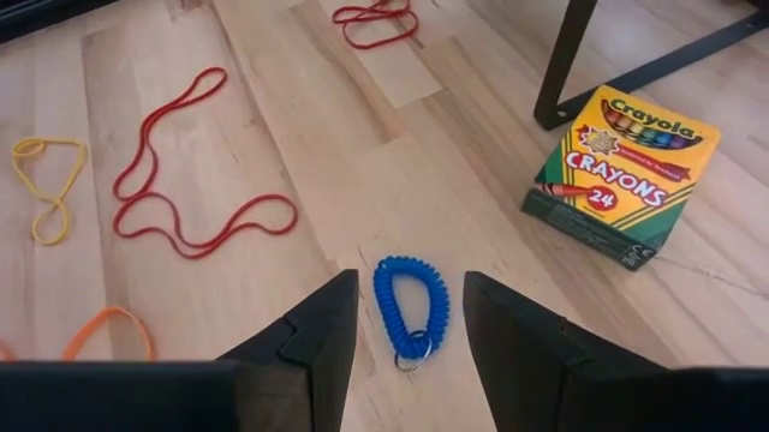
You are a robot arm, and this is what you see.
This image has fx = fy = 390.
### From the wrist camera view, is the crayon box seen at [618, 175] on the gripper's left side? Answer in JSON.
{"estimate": false}

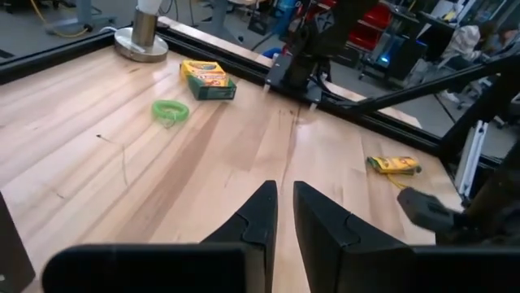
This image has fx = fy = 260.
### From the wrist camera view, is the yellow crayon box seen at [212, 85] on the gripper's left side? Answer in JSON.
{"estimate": true}

